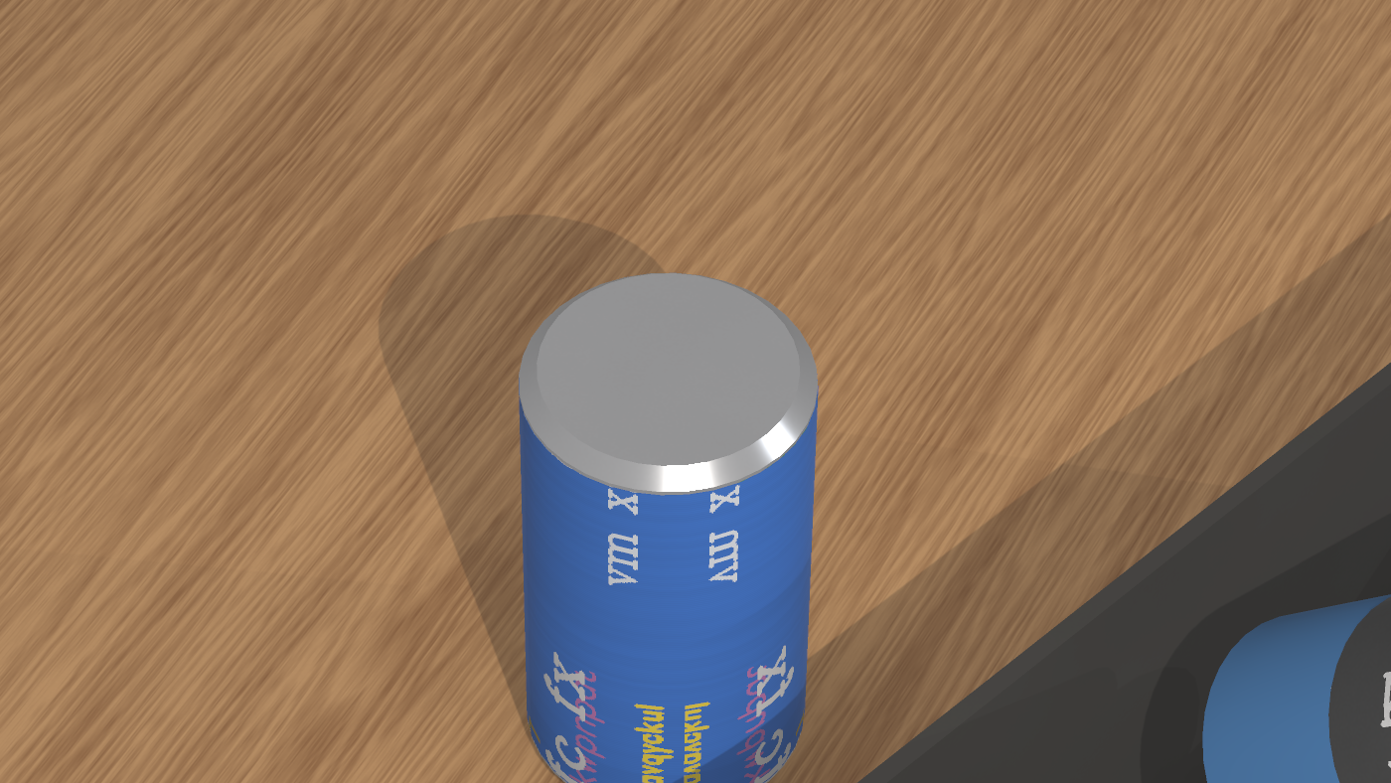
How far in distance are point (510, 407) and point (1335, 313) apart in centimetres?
21.4

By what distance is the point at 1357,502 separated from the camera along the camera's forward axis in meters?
1.097

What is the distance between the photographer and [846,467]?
3.992 ft

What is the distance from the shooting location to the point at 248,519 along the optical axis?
1.203 meters

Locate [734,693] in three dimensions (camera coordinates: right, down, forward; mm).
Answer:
(9, 69, 1109)

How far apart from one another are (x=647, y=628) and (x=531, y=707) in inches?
2.62

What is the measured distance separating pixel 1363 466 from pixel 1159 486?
0.130 m

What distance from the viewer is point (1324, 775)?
0.981 meters

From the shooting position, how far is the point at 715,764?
1.126m

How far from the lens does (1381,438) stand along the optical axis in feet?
3.567

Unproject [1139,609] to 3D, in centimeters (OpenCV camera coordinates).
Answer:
(9.5, 4.7, 104.2)

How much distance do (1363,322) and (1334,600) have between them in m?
0.150

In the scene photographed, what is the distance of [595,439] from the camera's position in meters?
1.058

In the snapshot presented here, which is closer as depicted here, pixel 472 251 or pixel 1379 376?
pixel 1379 376

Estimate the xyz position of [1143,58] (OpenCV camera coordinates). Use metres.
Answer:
(0.121, -0.090, 1.319)

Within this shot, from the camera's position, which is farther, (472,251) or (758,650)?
(472,251)

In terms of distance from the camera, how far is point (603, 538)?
1069 millimetres

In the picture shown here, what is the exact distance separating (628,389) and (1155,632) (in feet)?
0.414

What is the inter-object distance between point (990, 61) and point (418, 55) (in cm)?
15.4

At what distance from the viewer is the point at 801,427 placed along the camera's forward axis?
1065mm

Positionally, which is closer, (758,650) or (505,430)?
(758,650)

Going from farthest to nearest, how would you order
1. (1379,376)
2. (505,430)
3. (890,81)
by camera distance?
(890,81), (505,430), (1379,376)

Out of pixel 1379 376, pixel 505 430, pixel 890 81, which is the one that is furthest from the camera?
pixel 890 81
